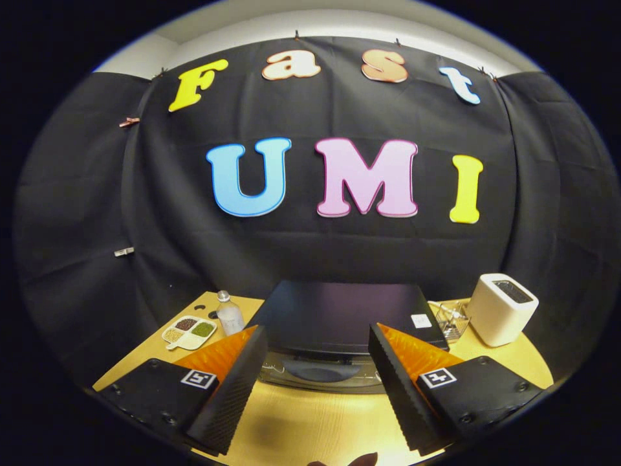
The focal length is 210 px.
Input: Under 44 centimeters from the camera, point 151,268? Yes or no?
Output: no
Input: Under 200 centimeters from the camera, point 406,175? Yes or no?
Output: yes
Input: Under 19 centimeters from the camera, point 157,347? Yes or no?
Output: no
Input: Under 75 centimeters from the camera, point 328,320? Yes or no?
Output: yes
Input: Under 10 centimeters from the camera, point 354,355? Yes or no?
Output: no
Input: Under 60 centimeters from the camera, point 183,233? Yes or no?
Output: no
